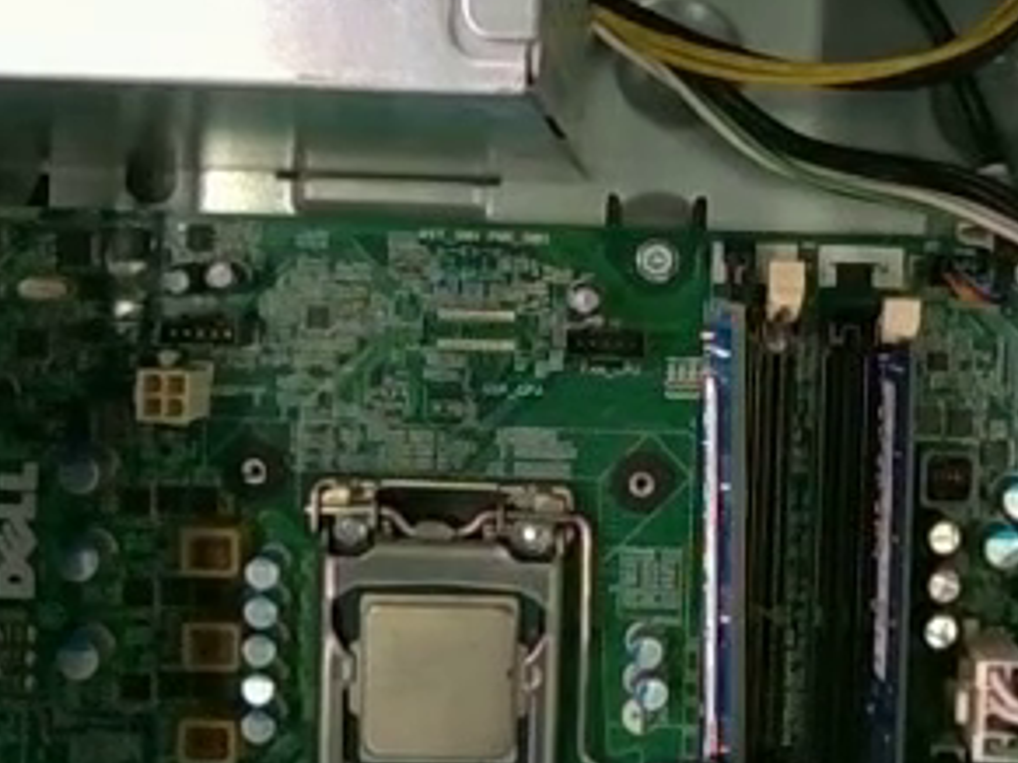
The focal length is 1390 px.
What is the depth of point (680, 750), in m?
0.27
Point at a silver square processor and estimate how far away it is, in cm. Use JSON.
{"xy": [439, 659], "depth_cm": 26.2}
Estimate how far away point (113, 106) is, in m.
0.15
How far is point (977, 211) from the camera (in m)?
0.26
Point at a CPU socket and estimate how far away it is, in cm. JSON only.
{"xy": [439, 582], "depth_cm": 26.3}
